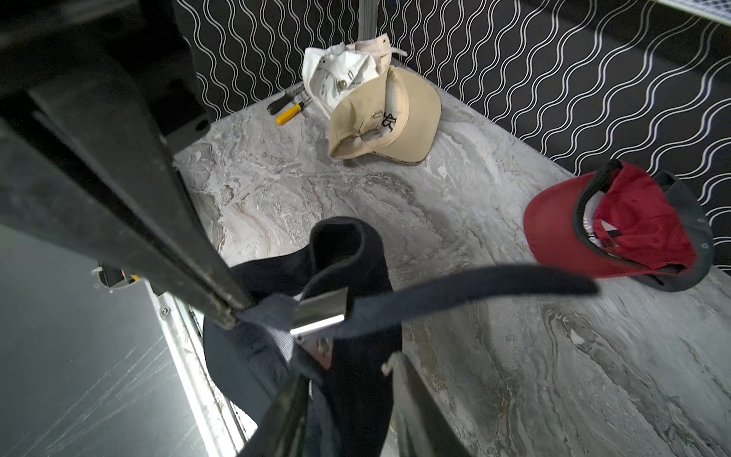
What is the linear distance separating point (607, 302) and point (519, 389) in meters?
0.22

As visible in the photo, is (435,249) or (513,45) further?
(513,45)

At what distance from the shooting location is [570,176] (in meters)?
0.57

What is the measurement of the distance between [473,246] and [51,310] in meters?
0.72

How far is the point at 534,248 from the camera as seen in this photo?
0.47 metres

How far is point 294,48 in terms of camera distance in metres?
0.73

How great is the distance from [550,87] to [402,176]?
36.1cm

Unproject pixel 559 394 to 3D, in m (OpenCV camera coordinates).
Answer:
(0.295, 0.229, 0.367)

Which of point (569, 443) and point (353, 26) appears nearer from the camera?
point (569, 443)

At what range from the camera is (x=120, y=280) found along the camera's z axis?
0.44m

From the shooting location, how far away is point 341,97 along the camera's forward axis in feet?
2.11

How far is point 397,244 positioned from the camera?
1.589 ft

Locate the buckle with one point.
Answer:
[320,313]

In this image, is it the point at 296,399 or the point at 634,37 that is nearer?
the point at 296,399

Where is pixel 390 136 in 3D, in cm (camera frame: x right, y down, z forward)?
(8.1, -18.2, 57.6)

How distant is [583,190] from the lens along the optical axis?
0.45 m

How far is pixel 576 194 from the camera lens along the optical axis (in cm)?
45.2

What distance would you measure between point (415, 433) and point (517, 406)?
0.41m
